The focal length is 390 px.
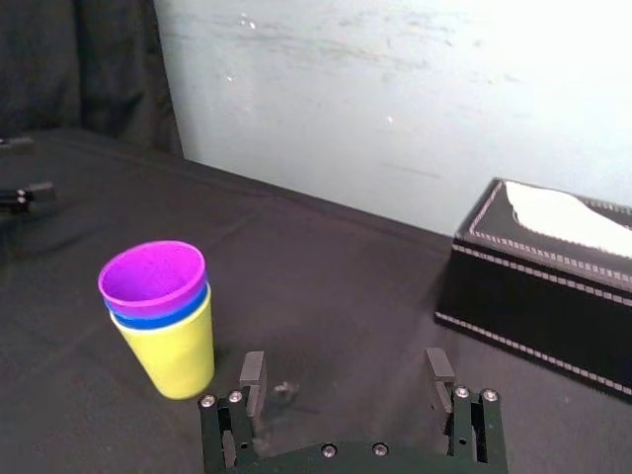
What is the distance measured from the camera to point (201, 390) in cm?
29.2

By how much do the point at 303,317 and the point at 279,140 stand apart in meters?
0.607

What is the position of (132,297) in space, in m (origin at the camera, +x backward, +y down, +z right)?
(-0.262, 0.037, -0.127)

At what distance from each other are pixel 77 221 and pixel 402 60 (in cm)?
54.8

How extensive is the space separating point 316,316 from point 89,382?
0.621ft

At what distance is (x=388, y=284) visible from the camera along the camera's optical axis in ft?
1.292

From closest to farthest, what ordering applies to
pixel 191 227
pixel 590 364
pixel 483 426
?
pixel 483 426 < pixel 590 364 < pixel 191 227

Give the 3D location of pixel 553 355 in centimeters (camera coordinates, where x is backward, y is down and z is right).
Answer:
(-29.9, 8.7, 18.1)

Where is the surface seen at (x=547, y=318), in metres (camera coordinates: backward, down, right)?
(-0.286, 0.056, 0.169)

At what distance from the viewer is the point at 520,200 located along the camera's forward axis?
1.038 ft

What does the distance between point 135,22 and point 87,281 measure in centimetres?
59.4

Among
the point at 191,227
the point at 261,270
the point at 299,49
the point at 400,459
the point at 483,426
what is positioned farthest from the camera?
the point at 299,49

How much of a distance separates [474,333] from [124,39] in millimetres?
828

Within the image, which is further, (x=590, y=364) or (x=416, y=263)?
(x=416, y=263)

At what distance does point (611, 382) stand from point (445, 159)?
474mm

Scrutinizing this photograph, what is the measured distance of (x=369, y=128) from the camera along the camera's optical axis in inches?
29.14

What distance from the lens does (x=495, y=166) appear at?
642 mm

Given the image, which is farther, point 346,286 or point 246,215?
point 246,215

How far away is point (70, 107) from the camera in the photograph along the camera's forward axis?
2.560 ft

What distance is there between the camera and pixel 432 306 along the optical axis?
368 millimetres

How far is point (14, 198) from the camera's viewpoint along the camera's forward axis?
1.175 feet

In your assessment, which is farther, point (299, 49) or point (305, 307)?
point (299, 49)

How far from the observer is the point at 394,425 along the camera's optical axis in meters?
0.270
